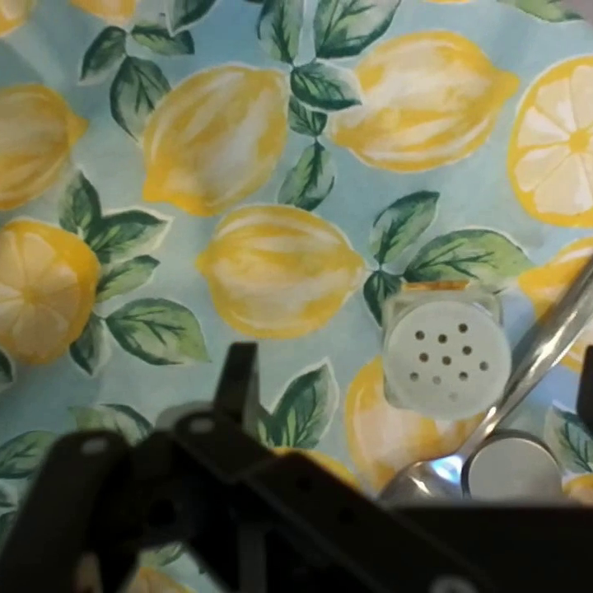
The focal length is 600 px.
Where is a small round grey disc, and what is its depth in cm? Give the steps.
Location: (514, 468)
Edges: (467, 468), (558, 467)
Apparent span = √((558 - 467)² + (468 - 467)²) = 91 px
Actual span ≈ 4.1 cm
Depth = focal length × actual span / apparent span = 600 × 4.1 / 91 = 27.0 cm
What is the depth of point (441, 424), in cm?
29.5
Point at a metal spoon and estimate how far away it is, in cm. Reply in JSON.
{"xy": [429, 478], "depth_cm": 28.4}
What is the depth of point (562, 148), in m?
0.282
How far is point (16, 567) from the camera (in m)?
0.082
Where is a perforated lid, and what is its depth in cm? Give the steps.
Location: (448, 357)
Edges: (383, 360), (510, 360)
Apparent span = 510 - 383 = 127 px
Actual span ≈ 3.9 cm
Depth = focal length × actual span / apparent span = 600 × 3.9 / 127 = 18.4 cm
